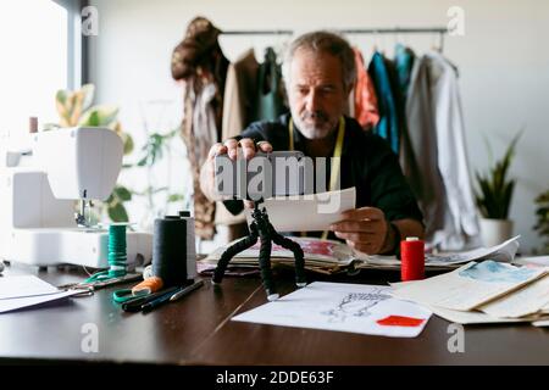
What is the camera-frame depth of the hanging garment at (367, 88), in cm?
227.7
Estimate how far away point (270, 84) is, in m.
2.361
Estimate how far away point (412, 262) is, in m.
1.004
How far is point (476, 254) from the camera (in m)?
1.125
